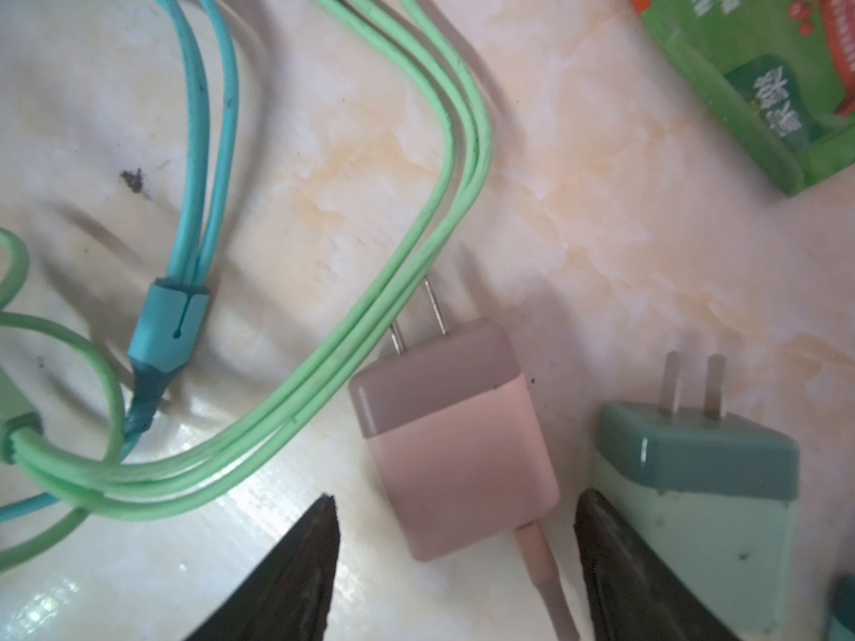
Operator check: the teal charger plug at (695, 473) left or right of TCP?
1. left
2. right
2. right
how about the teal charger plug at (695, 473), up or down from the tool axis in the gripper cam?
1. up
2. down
1. up
